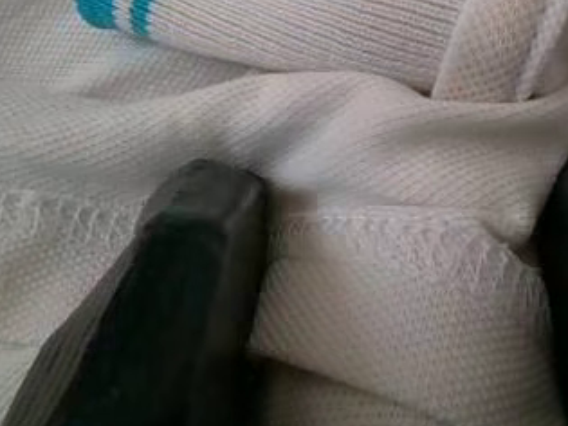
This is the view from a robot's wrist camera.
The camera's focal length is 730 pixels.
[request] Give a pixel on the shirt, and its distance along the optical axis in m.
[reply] 401,275, 0.079 meters
